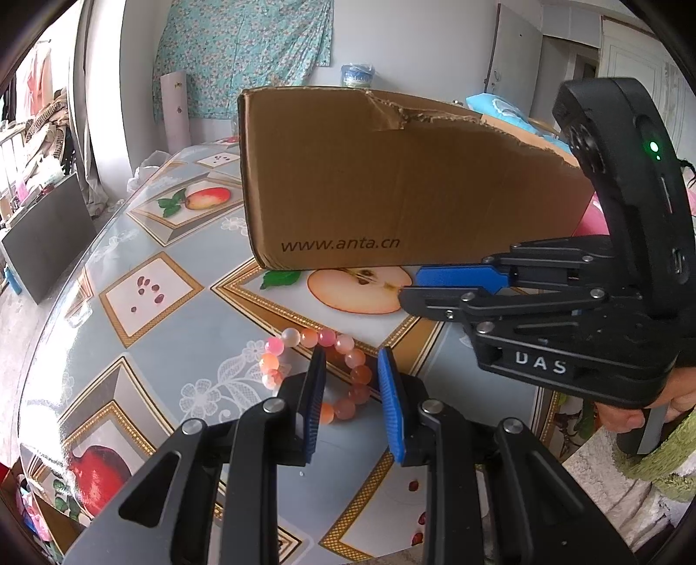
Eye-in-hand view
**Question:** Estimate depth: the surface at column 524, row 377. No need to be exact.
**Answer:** 9 cm.

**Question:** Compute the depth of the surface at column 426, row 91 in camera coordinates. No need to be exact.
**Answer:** 165 cm, roughly.

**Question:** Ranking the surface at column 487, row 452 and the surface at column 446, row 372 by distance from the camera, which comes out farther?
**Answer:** Probably the surface at column 446, row 372.

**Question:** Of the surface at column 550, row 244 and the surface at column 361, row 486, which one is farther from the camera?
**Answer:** The surface at column 550, row 244 is further away.

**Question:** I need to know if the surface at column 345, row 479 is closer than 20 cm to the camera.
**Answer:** Yes.

